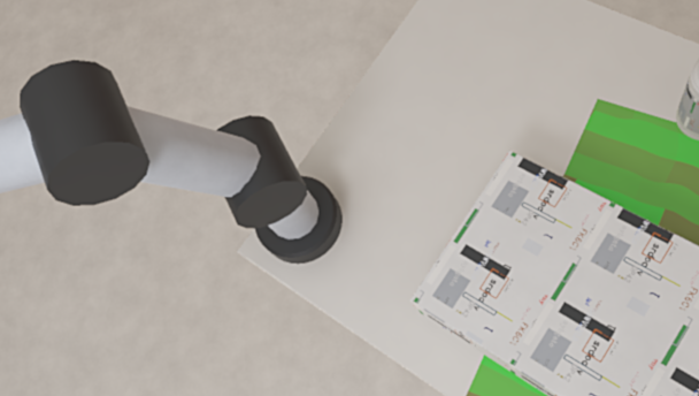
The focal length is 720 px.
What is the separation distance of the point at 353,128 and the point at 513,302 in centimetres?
32.2

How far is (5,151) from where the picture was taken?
23.50 inches

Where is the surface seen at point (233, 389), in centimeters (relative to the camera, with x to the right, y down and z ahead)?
(-24.0, 39.7, 149.7)

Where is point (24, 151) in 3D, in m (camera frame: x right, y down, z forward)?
(-0.264, -0.038, 0.586)

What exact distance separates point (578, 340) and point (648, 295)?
0.084m

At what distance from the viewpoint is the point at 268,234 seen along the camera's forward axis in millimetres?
885

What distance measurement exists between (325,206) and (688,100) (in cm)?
42.4

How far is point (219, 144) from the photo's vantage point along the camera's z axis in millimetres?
683

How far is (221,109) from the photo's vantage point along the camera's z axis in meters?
1.759

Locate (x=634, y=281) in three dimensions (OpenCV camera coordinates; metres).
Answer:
(0.291, 0.085, 0.740)

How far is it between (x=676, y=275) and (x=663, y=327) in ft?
0.181

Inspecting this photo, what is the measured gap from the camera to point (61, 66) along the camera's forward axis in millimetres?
579

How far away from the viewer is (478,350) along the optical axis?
2.639 feet

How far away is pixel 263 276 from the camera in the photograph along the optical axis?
61.92 inches

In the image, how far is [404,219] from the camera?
2.909 feet

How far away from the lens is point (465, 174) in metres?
0.889

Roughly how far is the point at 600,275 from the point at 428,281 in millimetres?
179
